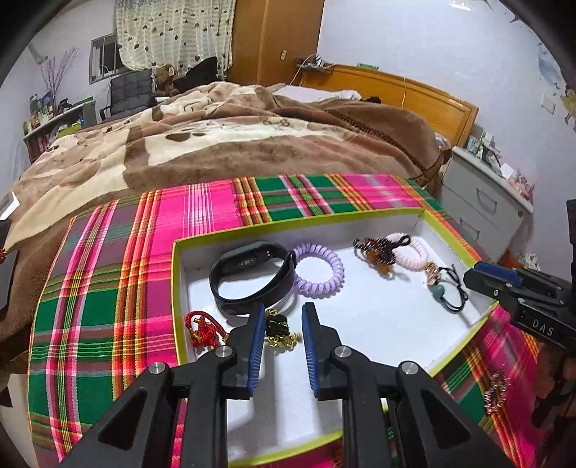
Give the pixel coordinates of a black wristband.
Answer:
[252,277]

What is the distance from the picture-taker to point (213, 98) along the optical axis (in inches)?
35.98

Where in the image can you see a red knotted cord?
(202, 329)

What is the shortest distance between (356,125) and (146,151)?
766mm

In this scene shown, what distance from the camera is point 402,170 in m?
0.604

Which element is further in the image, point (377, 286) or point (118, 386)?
point (377, 286)

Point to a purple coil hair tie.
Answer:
(319,270)

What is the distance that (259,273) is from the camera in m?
0.179

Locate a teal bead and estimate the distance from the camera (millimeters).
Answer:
[437,290], 174 millimeters

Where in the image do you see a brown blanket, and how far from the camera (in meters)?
(252, 137), 0.573 meters

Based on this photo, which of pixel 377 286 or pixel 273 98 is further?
pixel 273 98

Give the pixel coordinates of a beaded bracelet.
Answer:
[497, 391]

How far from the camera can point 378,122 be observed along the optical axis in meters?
0.713

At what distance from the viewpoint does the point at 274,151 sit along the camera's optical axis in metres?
0.532

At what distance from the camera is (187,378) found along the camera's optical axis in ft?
0.213

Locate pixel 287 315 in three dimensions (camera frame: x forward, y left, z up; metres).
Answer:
(0.155, -0.001, -0.046)

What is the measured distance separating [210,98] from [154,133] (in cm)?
50.7

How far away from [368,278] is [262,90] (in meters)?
1.249

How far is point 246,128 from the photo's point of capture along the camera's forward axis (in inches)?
25.43

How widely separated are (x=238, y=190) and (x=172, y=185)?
0.685ft

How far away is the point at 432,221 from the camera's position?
0.748 feet

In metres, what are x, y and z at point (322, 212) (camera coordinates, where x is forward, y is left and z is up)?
(0.253, -0.043, 0.046)

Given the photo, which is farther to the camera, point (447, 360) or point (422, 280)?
point (422, 280)
